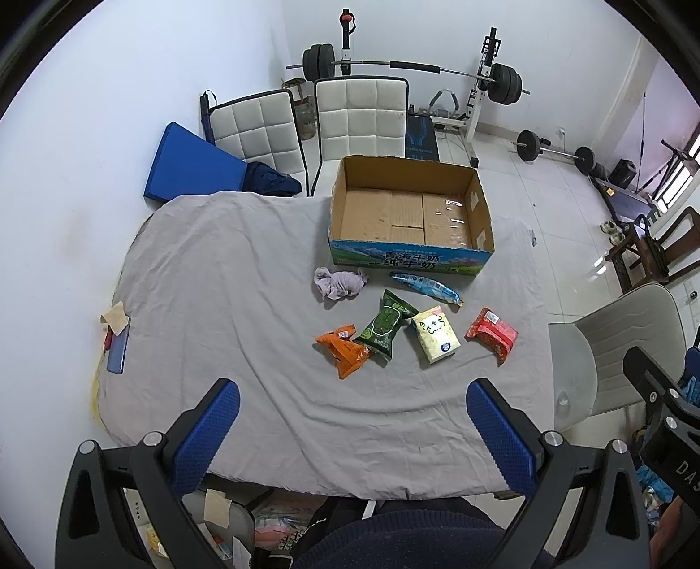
greater camera distance (point (319,385), point (172,286)): point (172,286)
greater camera distance (point (385,455), point (506,449)): point (385,455)
greater camera distance (point (323,352), point (490,166)): point (490,166)
point (568,256) depth estimate (centimetres): 141
direct distance point (490,166)–point (568,256) (centimetres): 90
